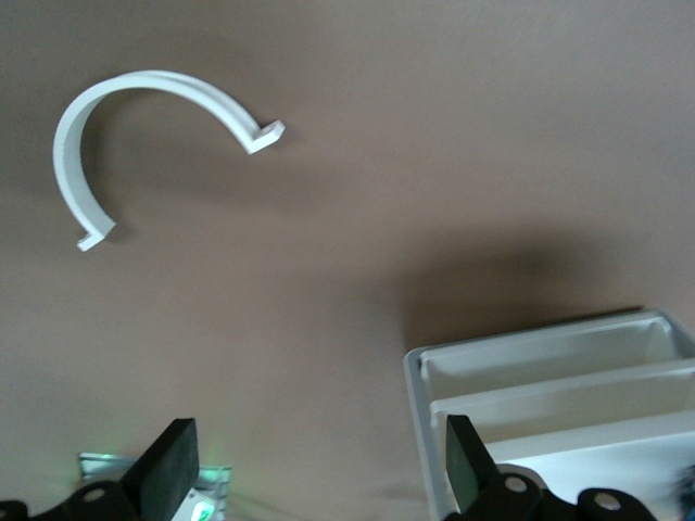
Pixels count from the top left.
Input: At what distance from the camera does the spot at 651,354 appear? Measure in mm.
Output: 429 mm
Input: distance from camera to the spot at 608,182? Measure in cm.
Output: 36 cm
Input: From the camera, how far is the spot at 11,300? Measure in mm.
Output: 403 mm
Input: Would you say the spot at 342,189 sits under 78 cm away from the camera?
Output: yes
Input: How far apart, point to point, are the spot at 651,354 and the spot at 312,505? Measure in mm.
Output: 508 mm
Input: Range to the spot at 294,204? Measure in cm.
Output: 36 cm
